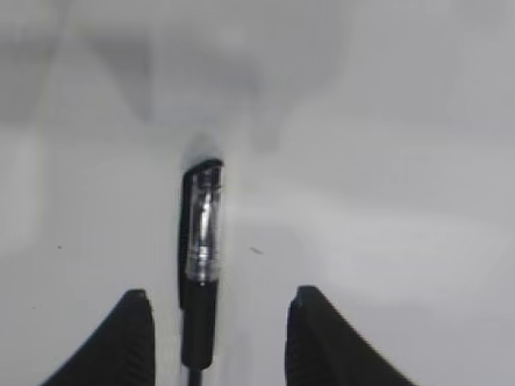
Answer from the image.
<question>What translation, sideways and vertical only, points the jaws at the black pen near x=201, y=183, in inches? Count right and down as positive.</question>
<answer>-0.1, -0.2</answer>
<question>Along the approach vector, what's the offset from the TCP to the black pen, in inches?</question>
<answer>2.0</answer>
